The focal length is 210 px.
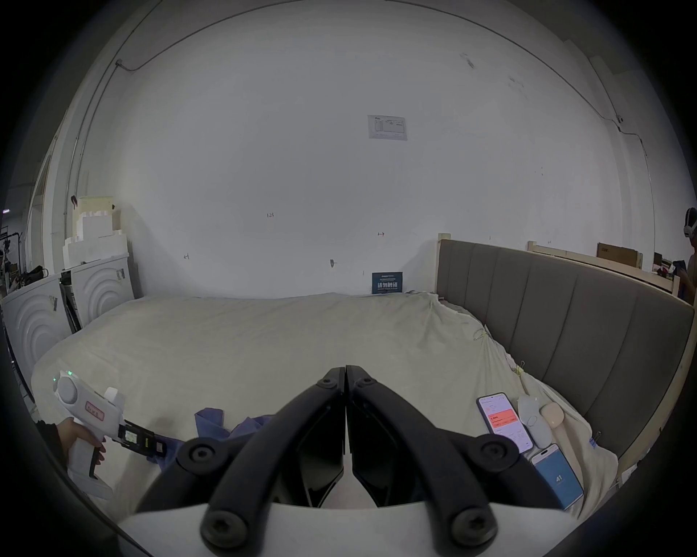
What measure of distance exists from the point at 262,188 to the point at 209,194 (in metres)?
0.367

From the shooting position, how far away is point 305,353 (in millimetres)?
572

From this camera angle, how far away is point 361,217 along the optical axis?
3.535ft

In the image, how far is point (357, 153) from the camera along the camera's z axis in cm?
99.2

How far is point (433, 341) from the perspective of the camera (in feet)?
1.936

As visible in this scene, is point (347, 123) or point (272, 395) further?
point (347, 123)

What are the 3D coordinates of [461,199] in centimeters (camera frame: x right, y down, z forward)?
(67.1, -47.8, 105.8)

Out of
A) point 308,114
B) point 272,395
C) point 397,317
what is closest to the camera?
point 272,395

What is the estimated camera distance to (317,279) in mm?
1147

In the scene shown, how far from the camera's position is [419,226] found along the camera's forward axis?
1.094m

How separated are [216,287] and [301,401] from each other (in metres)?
1.344

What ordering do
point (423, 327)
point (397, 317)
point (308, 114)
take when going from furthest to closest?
1. point (308, 114)
2. point (397, 317)
3. point (423, 327)

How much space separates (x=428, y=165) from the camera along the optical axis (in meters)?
1.011

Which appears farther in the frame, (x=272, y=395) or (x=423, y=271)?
(x=423, y=271)

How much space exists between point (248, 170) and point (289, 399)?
1.156 meters

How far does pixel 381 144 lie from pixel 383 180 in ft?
0.703

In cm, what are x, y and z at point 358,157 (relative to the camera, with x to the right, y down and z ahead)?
(5.2, -65.9, 99.8)

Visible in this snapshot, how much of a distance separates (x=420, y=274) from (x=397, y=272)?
141mm

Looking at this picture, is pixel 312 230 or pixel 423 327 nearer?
pixel 423 327

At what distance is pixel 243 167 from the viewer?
980 mm

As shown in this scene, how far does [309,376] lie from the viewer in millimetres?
471

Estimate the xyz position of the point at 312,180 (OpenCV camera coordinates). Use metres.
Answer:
(-0.195, -0.534, 1.020)

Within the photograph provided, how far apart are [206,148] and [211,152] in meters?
0.060
